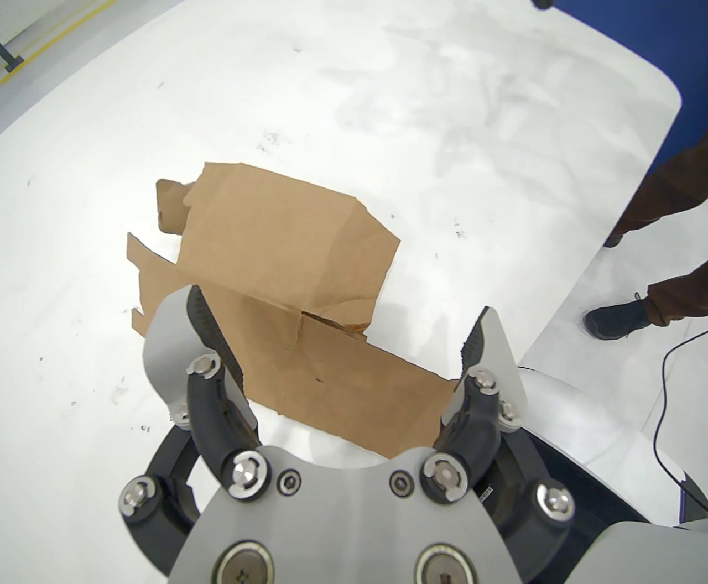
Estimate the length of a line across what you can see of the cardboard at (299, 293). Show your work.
True size ≈ 14.2 cm
Endpoints: (256, 401), (340, 194)
Apparent size = √((340 − 256)² + (401 − 194)²) = 223 px
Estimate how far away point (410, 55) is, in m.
0.274
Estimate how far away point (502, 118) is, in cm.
24.3
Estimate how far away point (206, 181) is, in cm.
17.3
